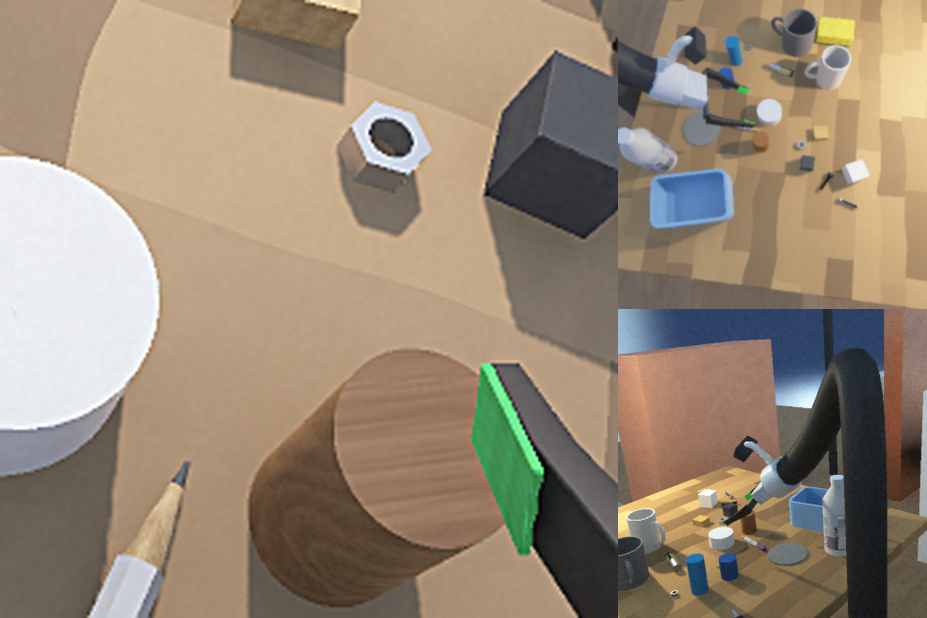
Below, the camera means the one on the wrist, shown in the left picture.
[request] Tell me the distance between the camera and the nut at [396, 136].
1. 0.671 metres 2. 0.317 metres 3. 0.150 metres 4. 0.071 metres
[reply] 2.
[request] Tell me the distance between the camera and the cube at [571, 147].
1. 0.302 metres 2. 0.182 metres 3. 0.499 metres
[reply] 1.
[request] Tell me the distance between the camera and the cylinder at [1, 314].
1. 0.482 metres 2. 1.004 metres 3. 0.111 metres 4. 0.231 metres
[reply] 4.
[request] Tell me the distance between the camera and the point at [433, 436].
1. 0.228 metres 2. 0.347 metres 3. 0.528 metres
[reply] 1.
[request] Tell me the distance between the camera and the point at [351, 343].
1. 0.292 metres 2. 0.480 metres 3. 0.177 metres 4. 0.789 metres
[reply] 1.
